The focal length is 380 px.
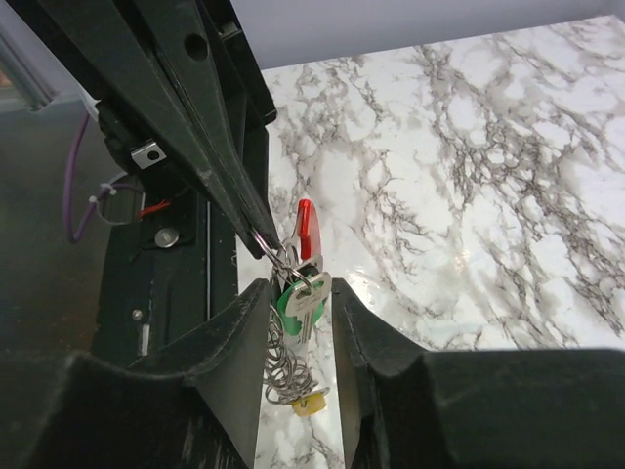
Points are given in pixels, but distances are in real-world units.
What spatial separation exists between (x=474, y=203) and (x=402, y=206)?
0.291 feet

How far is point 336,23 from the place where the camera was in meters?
0.67

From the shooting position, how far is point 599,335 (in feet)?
1.24

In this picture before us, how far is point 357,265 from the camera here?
44.4cm

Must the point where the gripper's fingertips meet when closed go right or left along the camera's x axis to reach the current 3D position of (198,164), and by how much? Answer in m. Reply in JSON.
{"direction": "left", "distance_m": 0.038}

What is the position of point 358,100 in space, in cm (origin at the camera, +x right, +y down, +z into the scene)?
(7.0, -21.8, 61.1)

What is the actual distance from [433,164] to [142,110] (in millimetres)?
444

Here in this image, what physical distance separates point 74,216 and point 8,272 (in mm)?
101

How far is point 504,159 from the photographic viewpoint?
516 mm

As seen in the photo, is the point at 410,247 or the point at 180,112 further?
the point at 410,247

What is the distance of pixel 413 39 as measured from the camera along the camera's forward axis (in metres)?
0.71

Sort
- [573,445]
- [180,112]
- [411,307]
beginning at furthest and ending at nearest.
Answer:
[411,307], [180,112], [573,445]

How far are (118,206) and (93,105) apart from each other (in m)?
0.16

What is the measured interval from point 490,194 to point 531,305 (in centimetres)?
15.1

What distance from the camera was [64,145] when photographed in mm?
603

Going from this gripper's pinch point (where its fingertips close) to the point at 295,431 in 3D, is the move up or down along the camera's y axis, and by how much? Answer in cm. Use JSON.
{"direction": "down", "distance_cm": 16.0}

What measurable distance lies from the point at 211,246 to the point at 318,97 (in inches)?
12.19

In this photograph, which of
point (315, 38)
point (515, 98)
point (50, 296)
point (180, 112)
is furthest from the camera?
point (315, 38)

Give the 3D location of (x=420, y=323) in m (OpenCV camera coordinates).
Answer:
(0.110, 0.091, 0.400)

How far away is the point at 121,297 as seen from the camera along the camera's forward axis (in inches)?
17.38

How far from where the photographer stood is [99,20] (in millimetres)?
132

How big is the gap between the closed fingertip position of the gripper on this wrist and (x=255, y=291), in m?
0.03

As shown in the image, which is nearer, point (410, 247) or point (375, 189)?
point (410, 247)

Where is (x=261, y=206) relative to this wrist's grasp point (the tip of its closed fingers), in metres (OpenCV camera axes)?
(-0.016, -0.032, 0.007)

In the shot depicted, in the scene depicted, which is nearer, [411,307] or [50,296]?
[411,307]

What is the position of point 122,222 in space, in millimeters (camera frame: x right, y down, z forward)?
(-255, -19, 505)

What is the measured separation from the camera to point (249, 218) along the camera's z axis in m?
0.15
